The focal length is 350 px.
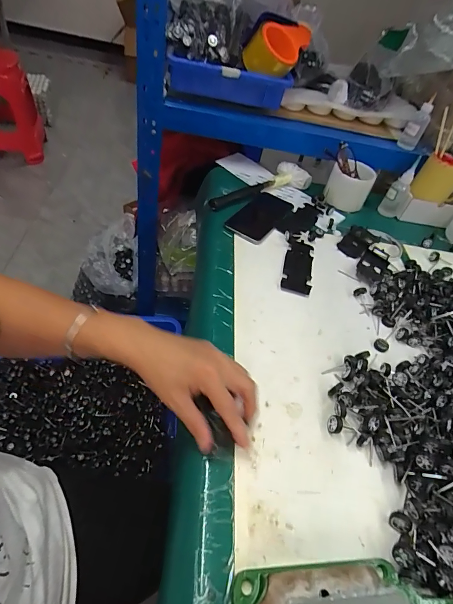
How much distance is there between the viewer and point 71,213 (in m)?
1.828

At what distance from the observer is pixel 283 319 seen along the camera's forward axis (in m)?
0.503

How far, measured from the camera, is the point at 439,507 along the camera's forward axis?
0.345 meters

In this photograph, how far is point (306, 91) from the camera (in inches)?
30.95

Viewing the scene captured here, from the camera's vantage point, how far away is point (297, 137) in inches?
28.74

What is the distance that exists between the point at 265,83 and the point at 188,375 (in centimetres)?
60.5

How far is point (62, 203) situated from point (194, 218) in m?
1.270

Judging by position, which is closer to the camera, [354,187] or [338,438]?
[338,438]

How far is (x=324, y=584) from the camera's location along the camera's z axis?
11.06 inches

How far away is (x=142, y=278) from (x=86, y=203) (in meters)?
0.960

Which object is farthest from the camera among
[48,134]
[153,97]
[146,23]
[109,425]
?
[48,134]

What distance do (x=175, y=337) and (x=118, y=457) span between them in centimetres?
72.2

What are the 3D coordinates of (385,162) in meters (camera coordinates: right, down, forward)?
(0.360, -0.316, 0.797)

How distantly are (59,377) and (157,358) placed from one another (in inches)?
33.75

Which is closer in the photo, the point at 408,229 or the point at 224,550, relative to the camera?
the point at 224,550

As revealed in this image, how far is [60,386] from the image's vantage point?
104.8cm

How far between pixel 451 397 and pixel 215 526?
12.23 inches

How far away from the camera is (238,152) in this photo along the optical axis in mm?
821

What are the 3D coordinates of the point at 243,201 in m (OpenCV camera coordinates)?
(0.033, -0.197, 0.688)

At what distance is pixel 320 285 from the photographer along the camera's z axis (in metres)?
0.572

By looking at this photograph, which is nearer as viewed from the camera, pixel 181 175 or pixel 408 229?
pixel 408 229

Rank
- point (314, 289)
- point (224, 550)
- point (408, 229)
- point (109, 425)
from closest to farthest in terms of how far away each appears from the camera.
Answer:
point (224, 550) < point (314, 289) < point (408, 229) < point (109, 425)

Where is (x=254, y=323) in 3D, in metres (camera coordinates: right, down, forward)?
(0.040, 0.030, 0.496)
